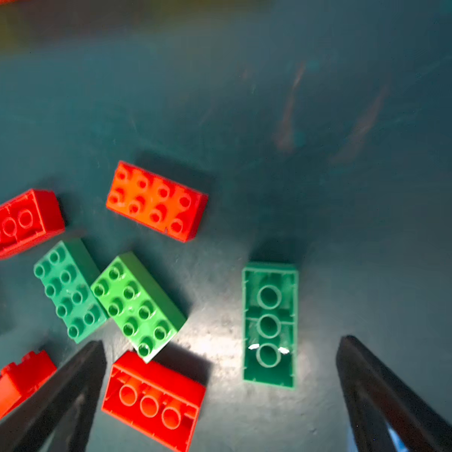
Moving the dark green studded brick @ (67,289) over to the upside-down green brick @ (269,325) requires a horizontal shift in the frame to the right.
If the robot picked up the dark green studded brick @ (67,289), it would carry it to the bright green studded brick @ (138,303) by moving it to the right in the frame.
In this photo, the way the upside-down red brick @ (154,399) must go, left or right, to reach the upside-down green brick @ (269,325) is right.
Vertical direction of the studs-up red brick @ (156,202) from the upside-down green brick @ (269,325) in the frame: up
In the frame, the studs-up red brick @ (156,202) relative to the small red brick @ (19,383) is on the right.
Sliding the dark green studded brick @ (67,289) over to the small red brick @ (19,383) would move it in the image in this vertical direction: down.
Considering only the image's vertical axis, the way the upside-down red brick @ (154,399) lies from the upside-down green brick @ (269,325) is down.
